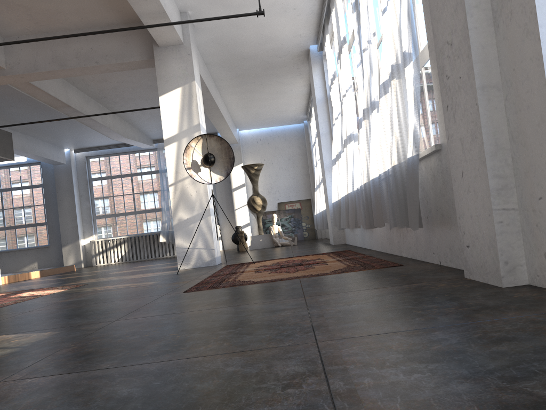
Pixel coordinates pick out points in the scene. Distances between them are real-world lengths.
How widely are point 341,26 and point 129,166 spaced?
11511mm

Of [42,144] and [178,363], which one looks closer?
[178,363]

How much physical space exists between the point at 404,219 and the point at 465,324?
204 cm

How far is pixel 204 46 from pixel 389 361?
8.44 metres

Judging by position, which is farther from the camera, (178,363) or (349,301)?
(349,301)

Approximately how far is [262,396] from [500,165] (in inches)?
67.2

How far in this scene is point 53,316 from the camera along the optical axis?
10.8 feet

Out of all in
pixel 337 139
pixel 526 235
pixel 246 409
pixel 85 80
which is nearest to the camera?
pixel 246 409

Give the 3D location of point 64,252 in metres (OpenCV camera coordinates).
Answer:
(-7.59, 1.23, 15.70)

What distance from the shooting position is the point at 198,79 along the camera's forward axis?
7.66 metres

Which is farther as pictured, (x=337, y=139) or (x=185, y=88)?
(x=337, y=139)

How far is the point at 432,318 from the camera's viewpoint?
178 cm

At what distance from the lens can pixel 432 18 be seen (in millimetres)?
2776

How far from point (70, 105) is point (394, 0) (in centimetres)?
805

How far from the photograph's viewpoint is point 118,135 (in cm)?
1272

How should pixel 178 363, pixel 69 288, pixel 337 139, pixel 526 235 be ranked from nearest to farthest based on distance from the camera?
pixel 178 363 < pixel 526 235 < pixel 69 288 < pixel 337 139

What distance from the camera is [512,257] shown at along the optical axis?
2272 millimetres

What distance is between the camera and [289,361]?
1439 millimetres

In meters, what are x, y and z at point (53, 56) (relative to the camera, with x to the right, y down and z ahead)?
(-3.80, -2.52, 7.48)

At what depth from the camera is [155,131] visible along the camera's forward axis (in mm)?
14711

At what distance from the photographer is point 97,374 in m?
1.56

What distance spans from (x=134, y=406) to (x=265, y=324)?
0.91 metres

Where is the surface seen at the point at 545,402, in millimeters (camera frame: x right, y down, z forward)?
(497, 368, 930)
